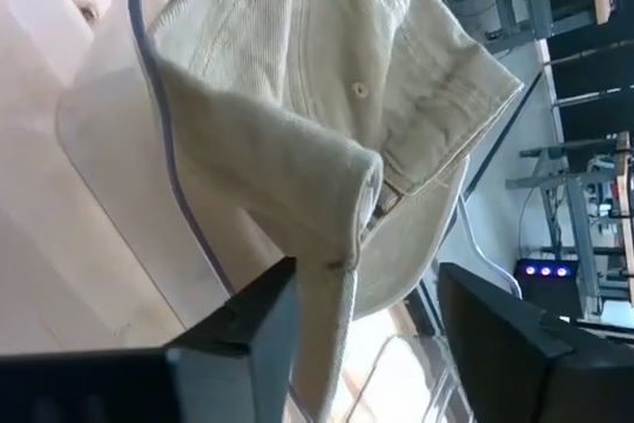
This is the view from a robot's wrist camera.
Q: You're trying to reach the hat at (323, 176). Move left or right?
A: left
